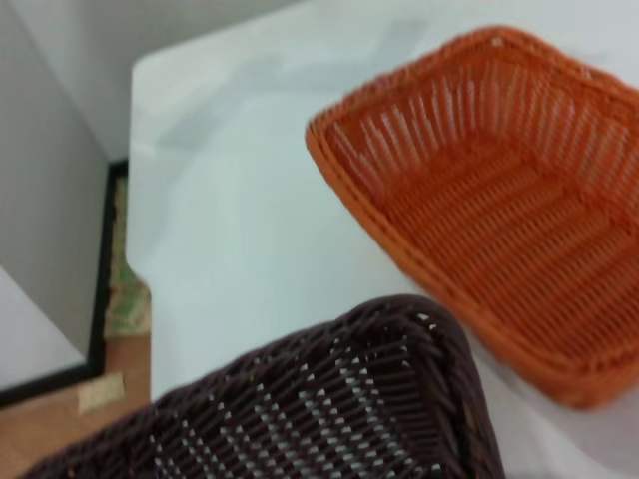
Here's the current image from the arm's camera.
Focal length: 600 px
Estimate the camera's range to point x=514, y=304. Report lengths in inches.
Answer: 15.9
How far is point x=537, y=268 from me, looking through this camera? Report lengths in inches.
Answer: 16.5
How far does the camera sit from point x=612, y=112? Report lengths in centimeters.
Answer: 42.2
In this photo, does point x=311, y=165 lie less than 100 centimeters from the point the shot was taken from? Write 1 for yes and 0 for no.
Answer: 1
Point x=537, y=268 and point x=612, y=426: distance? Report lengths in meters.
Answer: 0.116
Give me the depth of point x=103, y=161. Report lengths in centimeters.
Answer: 169.9
